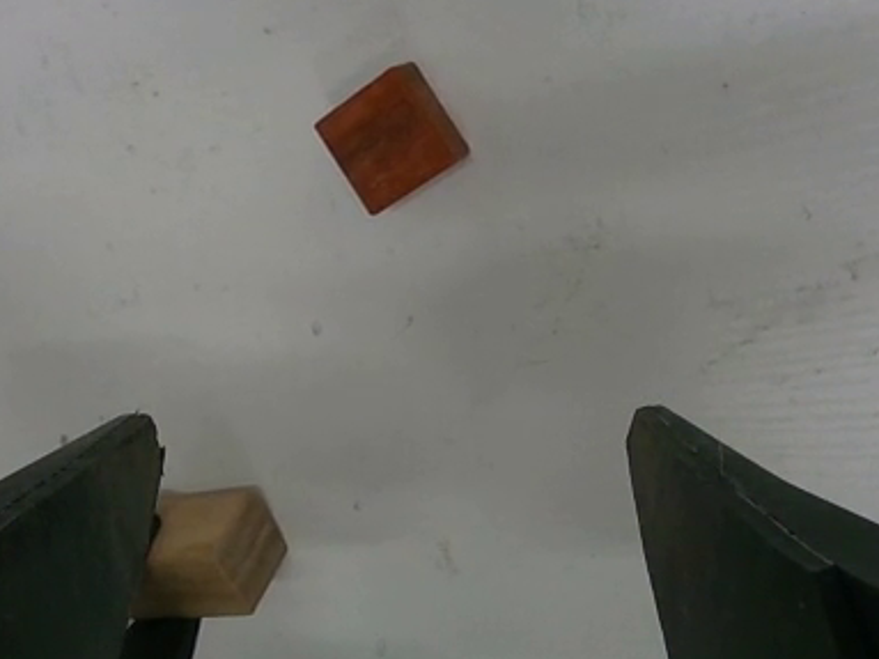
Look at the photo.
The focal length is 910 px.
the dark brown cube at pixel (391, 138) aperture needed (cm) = 3.1
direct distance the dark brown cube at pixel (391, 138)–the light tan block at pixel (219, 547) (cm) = 14.6
